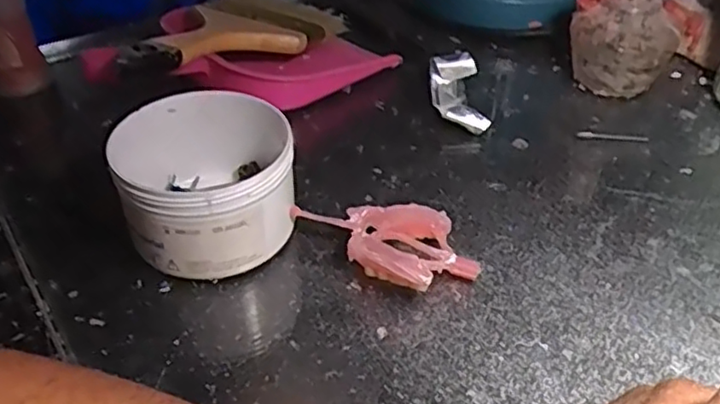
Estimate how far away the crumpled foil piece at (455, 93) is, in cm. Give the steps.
Endpoints: (456, 50), (479, 135)
Actual size ≈ 6.2 cm
Apparent size = √((479 - 456)² + (135 - 50)²) = 88 px
Focal length ≈ 670 px
Distance from the camera = focal length · actual size / apparent size = 670 · 6.2 / 88 = 47.2 cm
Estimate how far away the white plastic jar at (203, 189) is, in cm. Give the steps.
Endpoints: (104, 154), (294, 154)
Actual size ≈ 10.1 cm
Apparent size = 294 - 104 = 190 px
Distance from the camera = focal length · actual size / apparent size = 670 · 10.1 / 190 = 35.6 cm
